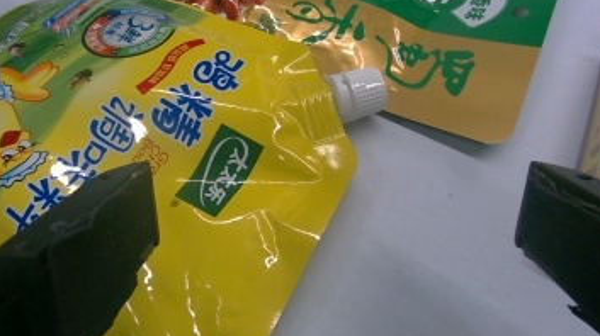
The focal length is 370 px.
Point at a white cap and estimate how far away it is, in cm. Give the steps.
Position in the image: (357, 85)
Opposite edges: (336, 99), (384, 83)
Span in pixels = sqrt((384 - 336)**2 + (99 - 83)**2) = 51 px
Physical span ~ 2.2 cm
Depth = focal length * physical span / span in pixels = 370 * 2.2 / 51 = 16.0 cm
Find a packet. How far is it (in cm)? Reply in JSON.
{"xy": [107, 80], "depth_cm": 15.0}
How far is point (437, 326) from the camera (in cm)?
12.3
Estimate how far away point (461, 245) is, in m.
0.137
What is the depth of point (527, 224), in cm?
8.2
